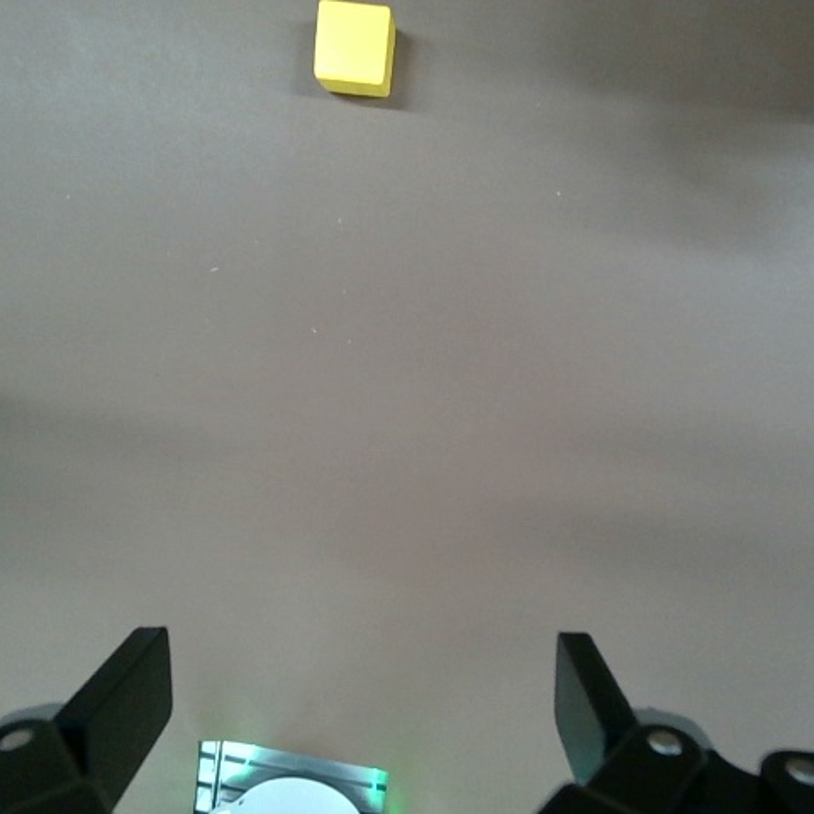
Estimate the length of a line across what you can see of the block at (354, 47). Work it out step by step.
Real size: about 5.3 cm
Endpoints: (316, 44), (392, 51)
Size in pixels = sqrt((392 - 316)^2 + (51 - 44)^2) = 76 px
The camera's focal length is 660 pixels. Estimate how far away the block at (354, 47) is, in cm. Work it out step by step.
Depth = focal length * real size / size in pixels = 660 * 5.3 / 76 = 46.0 cm
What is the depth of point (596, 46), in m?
0.488
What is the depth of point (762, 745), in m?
0.642
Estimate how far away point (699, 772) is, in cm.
9.8
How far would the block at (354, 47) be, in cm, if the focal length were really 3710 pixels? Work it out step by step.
Depth = focal length * real size / size in pixels = 3710 * 5.3 / 76 = 258.7 cm
